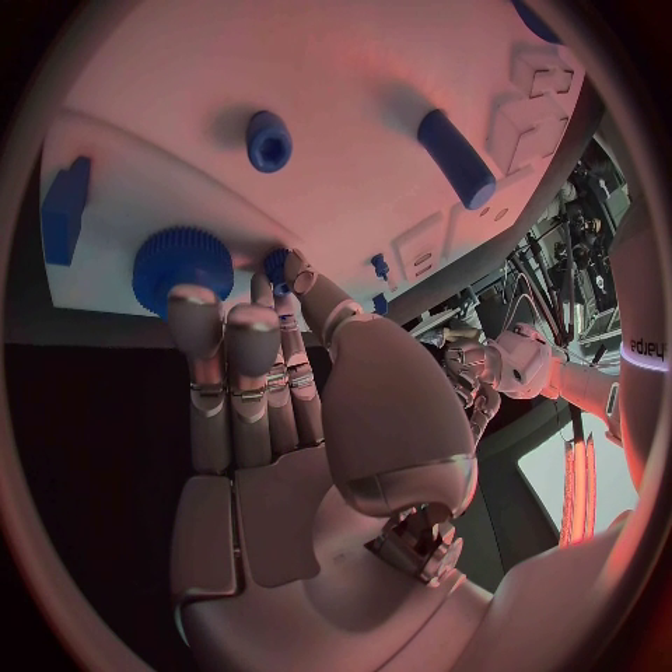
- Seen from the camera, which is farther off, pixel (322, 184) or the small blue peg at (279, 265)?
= small blue peg at (279, 265)
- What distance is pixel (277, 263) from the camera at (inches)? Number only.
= 4.5
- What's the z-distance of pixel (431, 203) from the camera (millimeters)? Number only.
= 124
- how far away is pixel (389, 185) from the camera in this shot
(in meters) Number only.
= 0.097
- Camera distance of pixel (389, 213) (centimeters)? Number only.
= 12.3
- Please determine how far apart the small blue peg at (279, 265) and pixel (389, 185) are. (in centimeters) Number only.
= 7.9
